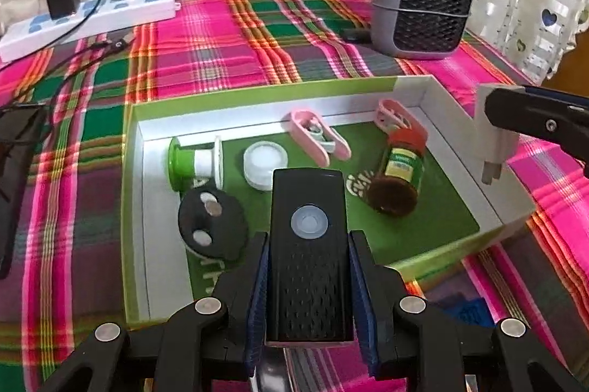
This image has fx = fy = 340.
Does the pink clip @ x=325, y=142 exceed the width that fits between gripper fingers opened to 5 centimeters?
a: Yes
b: No
Answer: b: No
How must the pink clip @ x=325, y=142 translate in the camera frame (left/right, up/down, forward/back) to arrive where the white round cap @ x=265, y=156 is?
a: left: 3.8 centimeters, down: 1.0 centimeters, back: 2.0 centimeters
b: right: 3.8 centimeters, down: 1.0 centimeters, back: 2.0 centimeters
Answer: a: left: 3.8 centimeters, down: 1.0 centimeters, back: 2.0 centimeters
